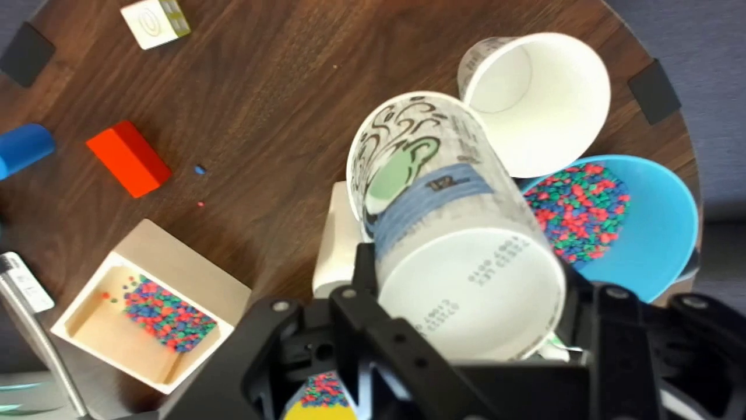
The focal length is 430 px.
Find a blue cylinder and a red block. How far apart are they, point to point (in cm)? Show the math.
Blue cylinder: pixel (27, 143), depth ≈ 36.7 cm
Red block: pixel (120, 146), depth ≈ 36.7 cm
Difference across the image ≈ 8.0 cm
Depth difference = 36.7 - 36.7 = 0.0 cm
Straight-line distance = sqrt(difference across the image^2 + depth difference^2) = sqrt(8.0^2 + 0.0^2) = 8.0 cm
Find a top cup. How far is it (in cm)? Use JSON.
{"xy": [534, 86], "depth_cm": 34.5}
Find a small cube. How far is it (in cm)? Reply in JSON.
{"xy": [154, 16], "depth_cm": 31.7}
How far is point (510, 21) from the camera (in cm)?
34.6
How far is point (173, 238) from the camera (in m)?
0.443
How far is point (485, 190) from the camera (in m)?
0.143
